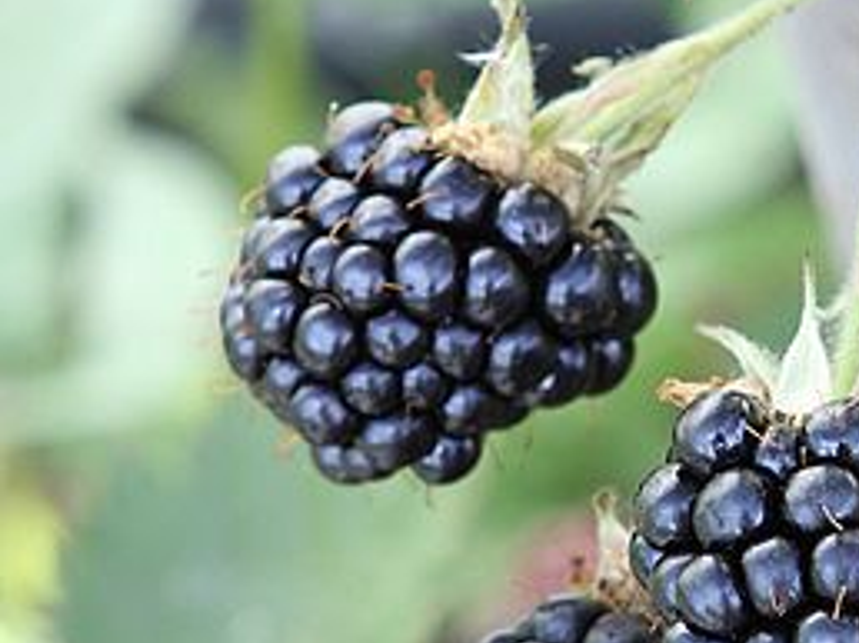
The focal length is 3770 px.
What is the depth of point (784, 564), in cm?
20.8
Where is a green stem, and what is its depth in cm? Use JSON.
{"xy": [687, 61], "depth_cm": 23.2}
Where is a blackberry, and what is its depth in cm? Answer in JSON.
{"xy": [421, 301], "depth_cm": 23.0}
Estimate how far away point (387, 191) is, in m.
0.23
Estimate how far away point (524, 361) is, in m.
0.23
